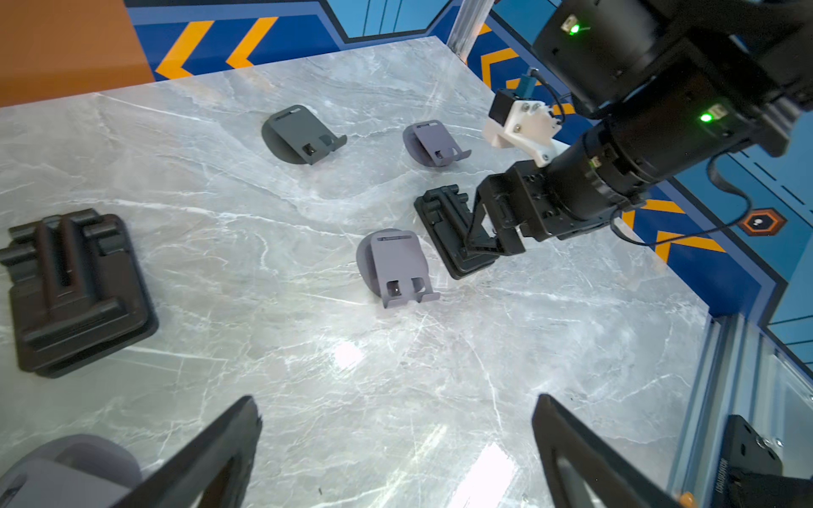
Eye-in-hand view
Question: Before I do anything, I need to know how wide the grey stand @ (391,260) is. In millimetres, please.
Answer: 70 millimeters

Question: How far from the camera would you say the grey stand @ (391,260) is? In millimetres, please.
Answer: 304 millimeters

